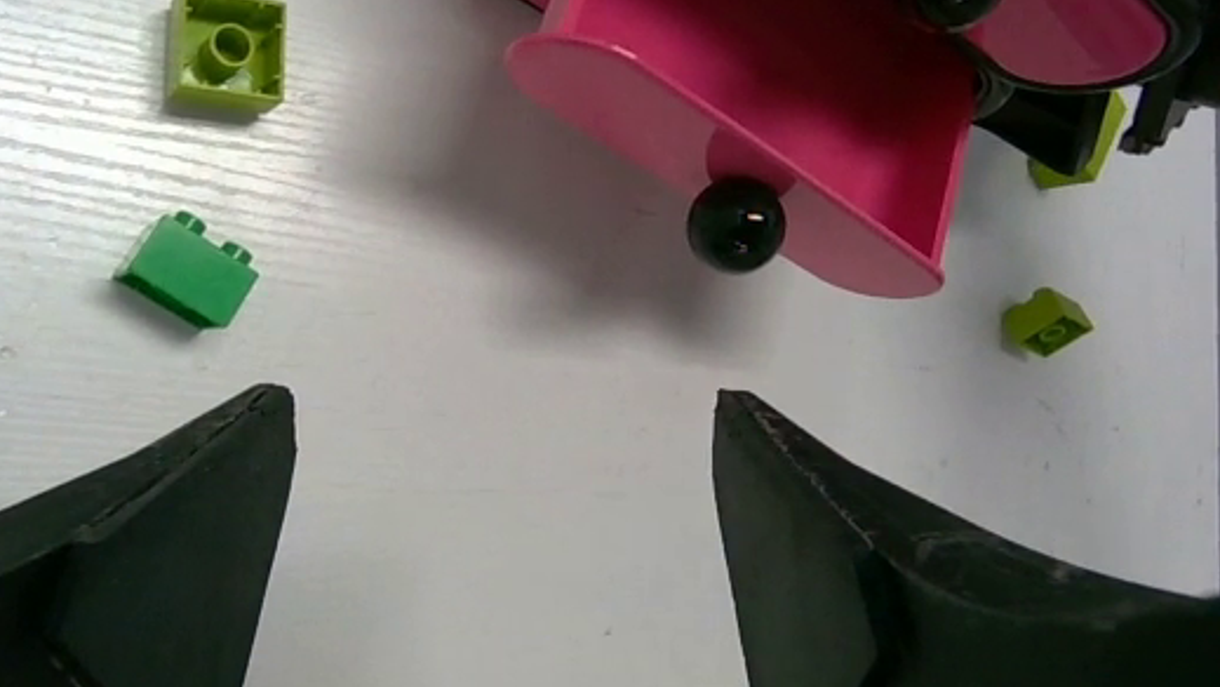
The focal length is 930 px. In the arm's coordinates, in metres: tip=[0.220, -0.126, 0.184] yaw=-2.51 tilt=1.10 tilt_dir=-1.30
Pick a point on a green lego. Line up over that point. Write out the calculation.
Green lego: pixel (203, 283)
Where the gripper would land: (210, 401)
Gap right in the picture ≈ -0.011 m
Gap up in the picture ≈ 0.034 m
Picture right, in the arm's axes = (cos(yaw), sin(yaw)) = (cos(-2.51), sin(-2.51)) = (-0.807, -0.590)
Picture up, in the arm's axes = (-sin(yaw), cos(yaw)) = (0.590, -0.807)
Move = gap right · picture right + gap up · picture up = -0.011 · (-0.807, -0.590) + 0.034 · (0.590, -0.807) = (0.029, -0.021) m
Goal = tip + move = (0.220, -0.126) + (0.029, -0.021) = (0.249, -0.147) m
Distance to move = √(0.029² + (-0.021)²) = 0.036 m
Lined up before the move (within 0.02 m)? 0.036 ≥ 0.02, so no
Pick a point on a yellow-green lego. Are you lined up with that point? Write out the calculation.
Yellow-green lego: pixel (224, 31)
Where the gripper would land: (210, 401)
Gap right in the picture ≈ -0.005 m
Gap up in the picture ≈ 0.114 m
Picture right, in the arm's axes = (cos(yaw), sin(yaw)) = (cos(-2.51), sin(-2.51)) = (-0.807, -0.590)
Picture up, in the arm's axes = (-sin(yaw), cos(yaw)) = (0.590, -0.807)
Move = gap right · picture right + gap up · picture up = -0.005 · (-0.807, -0.590) + 0.114 · (0.590, -0.807) = (0.071, -0.089) m
Goal = tip + move = (0.220, -0.126) + (0.071, -0.089) = (0.291, -0.215) m
Distance to move = √(0.071² + (-0.089)²) = 0.114 m
Lined up (within 0.02 m)? 0.114 ≥ 0.02, so no
